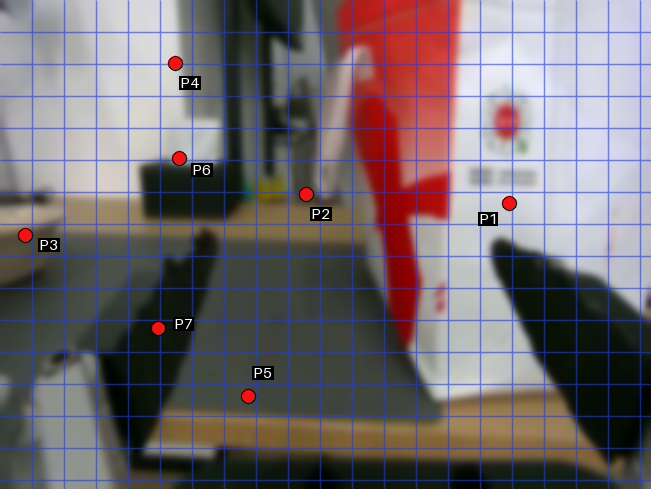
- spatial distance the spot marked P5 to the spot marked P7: 26.5 cm.
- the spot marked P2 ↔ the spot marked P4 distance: 185.3 cm.
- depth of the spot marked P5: 32.9 cm.
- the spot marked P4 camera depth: 87.0 cm.
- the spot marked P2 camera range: 270.5 cm.
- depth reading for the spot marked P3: 46.8 cm.
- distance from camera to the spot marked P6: 82.4 cm.
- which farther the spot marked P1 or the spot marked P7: The spot marked P1.
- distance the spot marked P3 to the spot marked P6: 39.3 cm.
